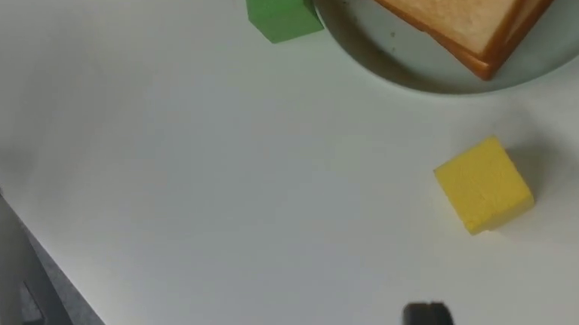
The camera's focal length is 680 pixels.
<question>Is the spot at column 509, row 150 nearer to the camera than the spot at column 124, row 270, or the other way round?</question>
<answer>That would be the spot at column 509, row 150.</answer>
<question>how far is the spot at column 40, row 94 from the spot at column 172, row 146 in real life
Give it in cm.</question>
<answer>11.3 centimeters or so.</answer>
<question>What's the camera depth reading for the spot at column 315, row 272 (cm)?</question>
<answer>38.1 centimeters.</answer>
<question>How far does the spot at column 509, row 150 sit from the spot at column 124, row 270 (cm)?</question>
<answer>Estimated: 24.0 centimeters.</answer>
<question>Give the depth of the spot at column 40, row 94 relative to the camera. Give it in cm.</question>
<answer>47.9 centimeters, roughly.</answer>
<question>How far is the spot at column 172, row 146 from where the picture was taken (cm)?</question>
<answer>Estimated at 43.2 centimeters.</answer>
